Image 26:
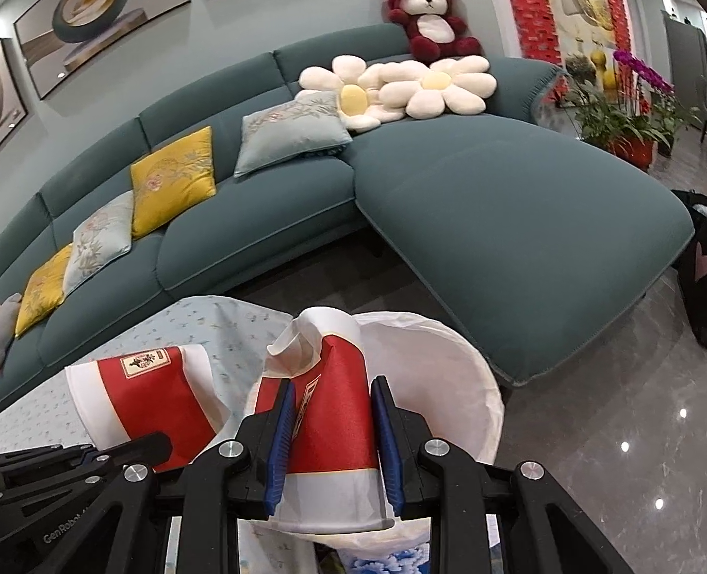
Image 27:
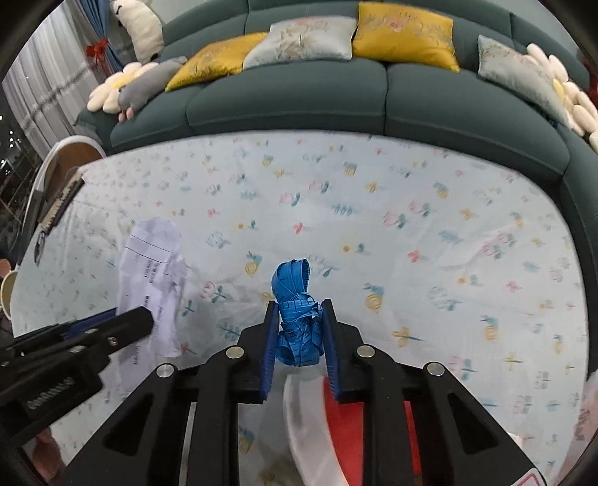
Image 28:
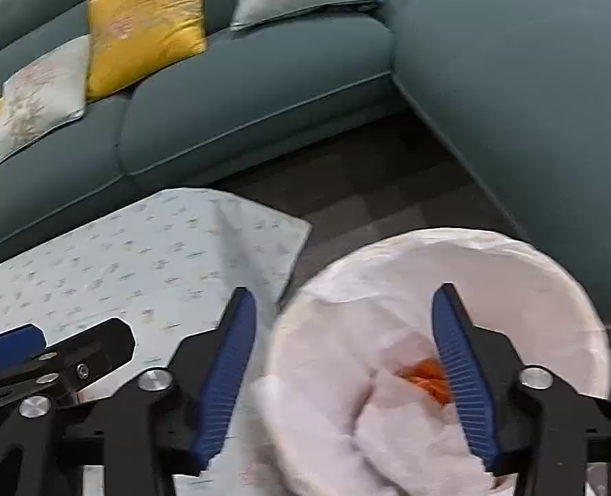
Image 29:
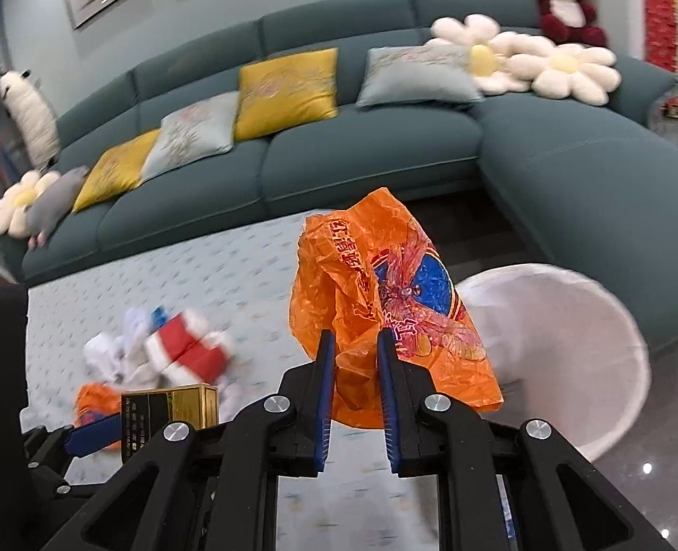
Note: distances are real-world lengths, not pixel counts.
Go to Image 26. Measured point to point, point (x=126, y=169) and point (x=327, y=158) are 990 mm apart.
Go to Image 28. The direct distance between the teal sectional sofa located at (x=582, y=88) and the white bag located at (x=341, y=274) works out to 480 mm.
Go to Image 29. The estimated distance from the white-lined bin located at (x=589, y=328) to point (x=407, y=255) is 324 mm.
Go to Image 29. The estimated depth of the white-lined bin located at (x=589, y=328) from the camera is 313 mm.
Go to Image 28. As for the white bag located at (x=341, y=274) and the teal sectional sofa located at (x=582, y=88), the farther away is the teal sectional sofa.
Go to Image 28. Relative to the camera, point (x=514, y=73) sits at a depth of 579 mm.
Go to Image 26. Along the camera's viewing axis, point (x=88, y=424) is 104 mm out.
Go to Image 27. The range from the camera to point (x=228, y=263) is 186 mm.
